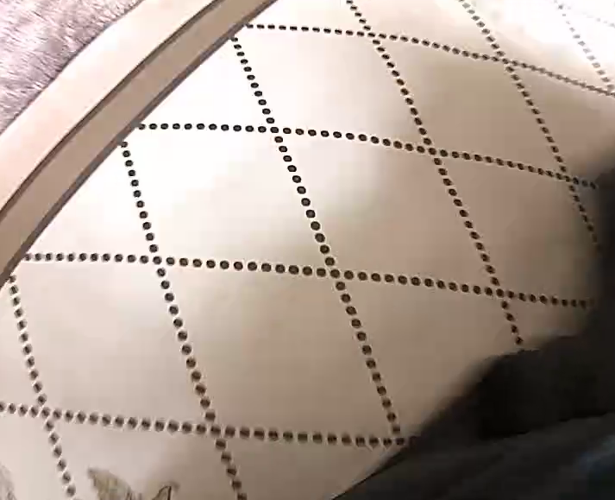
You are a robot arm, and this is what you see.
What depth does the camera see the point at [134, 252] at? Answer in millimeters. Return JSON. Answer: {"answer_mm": 182}
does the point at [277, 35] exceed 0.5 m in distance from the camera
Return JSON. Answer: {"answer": false}
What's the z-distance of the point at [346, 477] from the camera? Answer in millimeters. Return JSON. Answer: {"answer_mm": 161}
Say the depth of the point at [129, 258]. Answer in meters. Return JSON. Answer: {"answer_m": 0.182}
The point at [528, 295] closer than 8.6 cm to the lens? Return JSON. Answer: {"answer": false}
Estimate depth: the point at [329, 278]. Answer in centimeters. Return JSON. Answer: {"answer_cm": 18.3}
